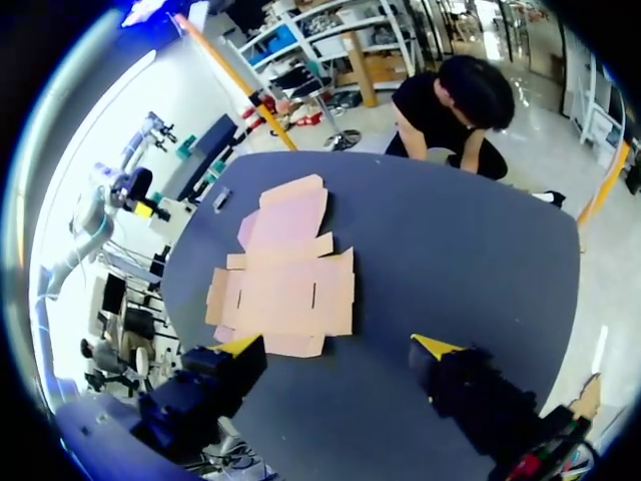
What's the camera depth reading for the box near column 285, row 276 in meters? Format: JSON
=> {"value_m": 0.399}
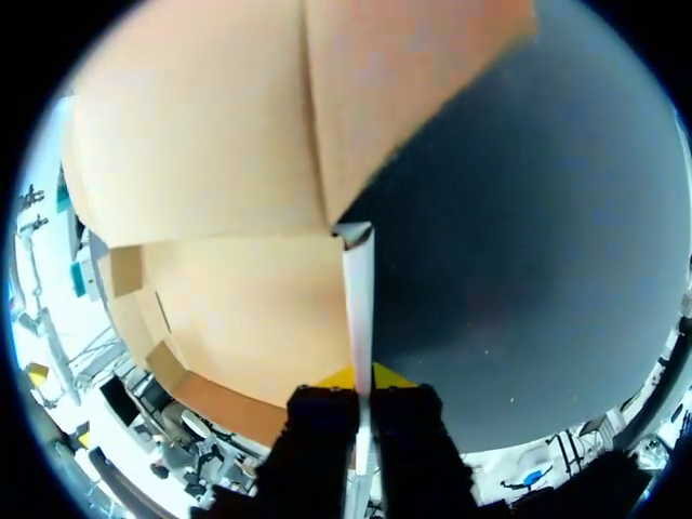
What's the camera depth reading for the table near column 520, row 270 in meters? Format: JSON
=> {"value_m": 0.104}
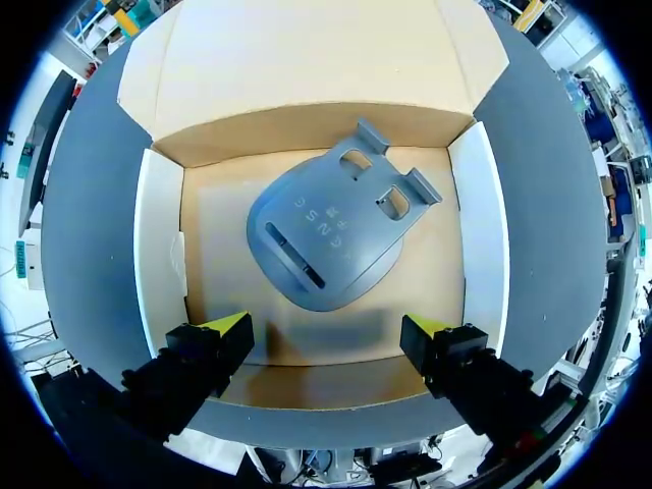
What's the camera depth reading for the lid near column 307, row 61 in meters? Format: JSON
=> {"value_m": 0.075}
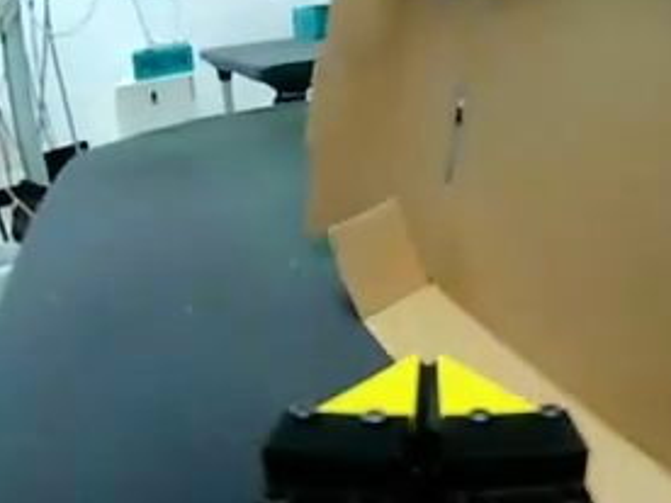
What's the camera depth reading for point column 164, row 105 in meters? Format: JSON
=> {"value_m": 2.535}
